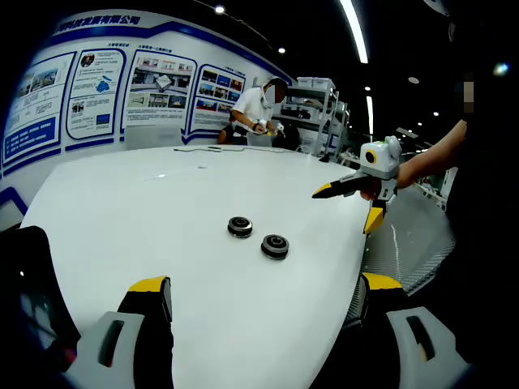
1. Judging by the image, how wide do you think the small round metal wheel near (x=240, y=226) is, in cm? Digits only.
4.0
